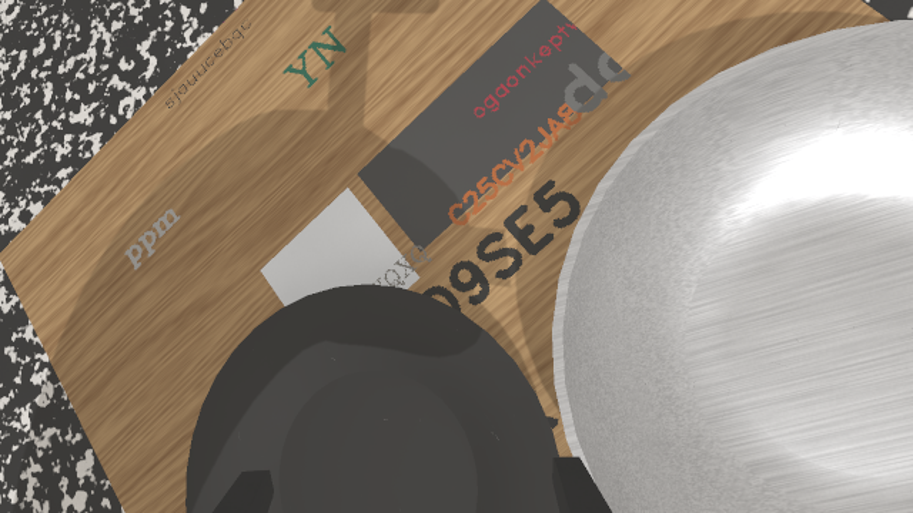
Looking at the image, how far left or right of the fingertips is the plate at (374, 412) in cm?
Left: 2.0 cm
Which way is the bowl at (752, 292) from the fingertips, left or right, and how far?
A: left: 10.6 cm
B: right: 10.6 cm
B
How far must I push the gripper forward so the fingertips line up with the spot at pixel (438, 297)?
A: 9.6 cm
B: 17.2 cm
C: 5.3 cm
A
Aligning with the spot at pixel (171, 47). Lateral correction? Vertical correction?
A: left: 12.6 cm; down: 8.5 cm
B: right: 12.6 cm; up: 8.5 cm
C: right: 12.6 cm; down: 8.5 cm
D: left: 12.6 cm; up: 8.5 cm
D
Depth to the bowl at (752, 292), please.
A: 10.0 cm
B: 29.7 cm
C: 17.2 cm
C
Which way is the spot at pixel (199, 86) from the hand, and how far along each of the hand's axes?
A: right: 10.9 cm; up: 6.8 cm; forward: 17.9 cm
B: left: 10.9 cm; up: 6.8 cm; forward: 17.9 cm
C: right: 10.9 cm; down: 6.8 cm; forward: 17.9 cm
D: left: 10.9 cm; down: 6.8 cm; forward: 17.9 cm
B
